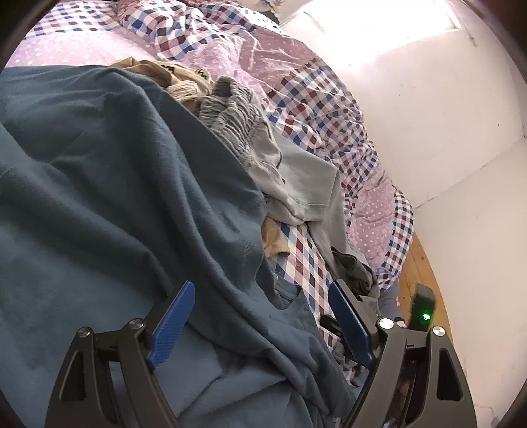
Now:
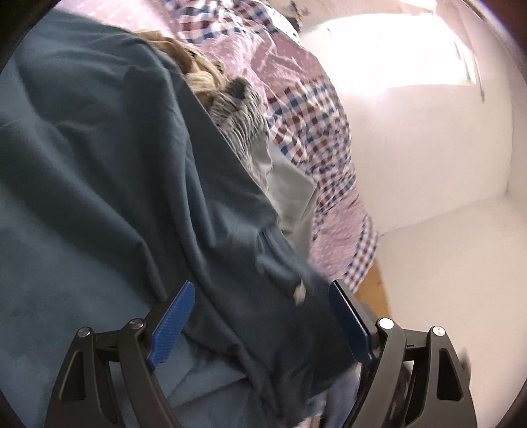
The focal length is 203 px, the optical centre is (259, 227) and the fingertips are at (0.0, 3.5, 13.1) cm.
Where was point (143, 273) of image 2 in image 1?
[156, 282]
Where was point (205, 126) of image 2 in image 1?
[195, 130]
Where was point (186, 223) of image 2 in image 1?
[190, 227]
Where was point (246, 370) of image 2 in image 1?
[284, 372]
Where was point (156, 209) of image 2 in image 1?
[158, 218]
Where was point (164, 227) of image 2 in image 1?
[173, 235]
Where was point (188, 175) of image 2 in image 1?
[184, 180]
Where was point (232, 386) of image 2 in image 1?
[270, 390]
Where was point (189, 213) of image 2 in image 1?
[192, 217]
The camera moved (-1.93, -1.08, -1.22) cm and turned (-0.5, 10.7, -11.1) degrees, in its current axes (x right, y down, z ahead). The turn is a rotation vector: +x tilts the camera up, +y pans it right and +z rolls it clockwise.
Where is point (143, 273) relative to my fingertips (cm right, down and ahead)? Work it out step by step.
Same point in image 1: (156, 282)
Lens distortion: large, but it mostly cancels out here
Corrected for the turn = (156, 282) rotated by (0.5, -10.7, 11.1) degrees = (93, 260)
Shift in x = 93 − 143 = -50 px
Pixels from centre = 93 − 259 = -166 px
Depth = (focal length × move right − pixels from centre × move ahead) / shift = (203 × (-1.93) − (-166) × (-1.22)) / (-50) = (-391.79 − 202.52) / (-50) = -594.31 / (-50) = 11.9 cm
Right of the camera ≈ -7.8 cm
Down from the camera ≈ 3.1 cm
Offset = (right, down, depth) − fingertips = (-7.8, 3.1, 11.9) − (0.0, 3.5, 13.1) = (-7.8, -0.4, -1.2) cm
Between the fingers? no
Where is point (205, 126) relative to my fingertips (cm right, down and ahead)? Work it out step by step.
Same point in image 1: (195, 130)
Lens distortion: large, but it mostly cancels out here
Corrected for the turn = (195, 130) rotated by (0.5, -10.7, 11.1) degrees = (172, 106)
Shift in x = 172 − 205 = -33 px
Pixels from centre = 172 − 259 = -87 px
Depth = (focal length × move right − pixels from centre × move ahead) / shift = (203 × (-1.93) − (-87) × (-1.22)) / (-33) = (-391.79 − 106.14) / (-33) = -497.93 / (-33) = 15.1 cm
Right of the camera ≈ -4.5 cm
Down from the camera ≈ -8.5 cm
Offset = (right, down, depth) − fingertips = (-4.5, -8.5, 15.1) − (0.0, 3.5, 13.1) = (-4.5, -12.0, 2.0) cm
Between the fingers? no
